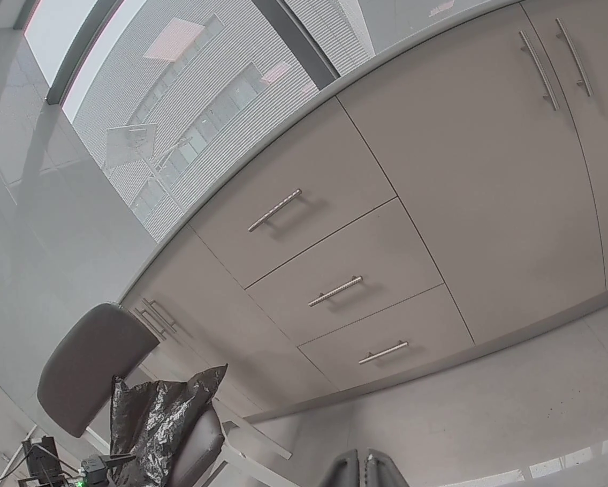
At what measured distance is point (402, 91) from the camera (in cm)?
45.2

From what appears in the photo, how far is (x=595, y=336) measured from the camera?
0.440 m

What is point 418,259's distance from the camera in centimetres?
56.0

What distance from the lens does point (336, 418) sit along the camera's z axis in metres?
0.847

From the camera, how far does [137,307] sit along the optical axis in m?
0.896

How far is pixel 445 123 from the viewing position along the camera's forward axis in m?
0.447

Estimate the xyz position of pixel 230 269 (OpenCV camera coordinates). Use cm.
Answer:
(-18.9, 6.1, 71.5)

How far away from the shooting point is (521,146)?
0.412 meters

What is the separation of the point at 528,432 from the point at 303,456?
28.72 inches

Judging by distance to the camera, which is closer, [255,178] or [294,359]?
[255,178]

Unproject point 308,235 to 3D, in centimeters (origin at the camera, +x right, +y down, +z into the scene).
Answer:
(0.9, -1.8, 61.5)

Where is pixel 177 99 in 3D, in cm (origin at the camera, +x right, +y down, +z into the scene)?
(-54.1, -61.5, 112.4)

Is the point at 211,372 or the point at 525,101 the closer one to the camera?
the point at 525,101

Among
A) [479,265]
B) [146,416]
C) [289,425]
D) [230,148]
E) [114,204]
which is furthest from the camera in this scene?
[114,204]

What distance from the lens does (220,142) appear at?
116.3 cm

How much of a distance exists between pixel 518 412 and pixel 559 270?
0.357m

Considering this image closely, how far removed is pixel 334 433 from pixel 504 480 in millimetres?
578

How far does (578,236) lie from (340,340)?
25.13 inches

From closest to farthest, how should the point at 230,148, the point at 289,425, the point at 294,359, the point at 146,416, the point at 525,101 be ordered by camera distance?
the point at 525,101, the point at 146,416, the point at 294,359, the point at 289,425, the point at 230,148

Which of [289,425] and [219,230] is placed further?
[289,425]

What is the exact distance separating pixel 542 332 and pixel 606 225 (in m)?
0.360

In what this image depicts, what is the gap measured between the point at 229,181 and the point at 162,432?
0.528 metres

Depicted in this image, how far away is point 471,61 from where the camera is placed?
0.393 metres
